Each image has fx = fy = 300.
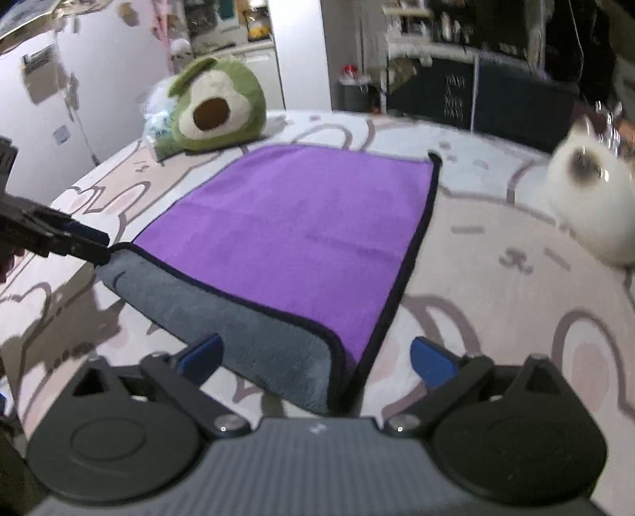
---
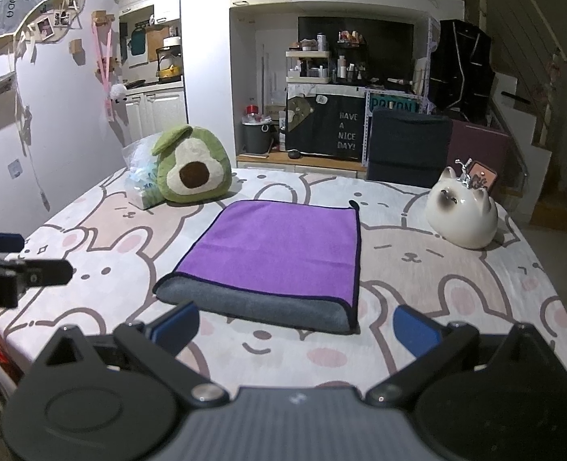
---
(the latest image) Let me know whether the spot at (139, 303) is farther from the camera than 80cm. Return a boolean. False
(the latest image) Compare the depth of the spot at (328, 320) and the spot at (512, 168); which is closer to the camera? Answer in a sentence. Pretty sure it's the spot at (328, 320).
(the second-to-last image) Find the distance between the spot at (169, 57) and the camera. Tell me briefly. 84.0cm from the camera.
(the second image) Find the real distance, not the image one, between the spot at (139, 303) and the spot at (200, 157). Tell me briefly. roughly 36.0cm
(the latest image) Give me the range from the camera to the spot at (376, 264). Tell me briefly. Roughly 47.7cm from the viewpoint.
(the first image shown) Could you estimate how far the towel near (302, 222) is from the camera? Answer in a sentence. The depth is 27.9cm.
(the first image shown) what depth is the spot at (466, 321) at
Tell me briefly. Roughly 18.8cm from the viewpoint.
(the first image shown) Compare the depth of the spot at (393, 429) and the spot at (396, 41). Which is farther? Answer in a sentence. The farther one is the spot at (396, 41).
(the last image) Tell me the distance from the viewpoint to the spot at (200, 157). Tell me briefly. 64.4cm from the camera.
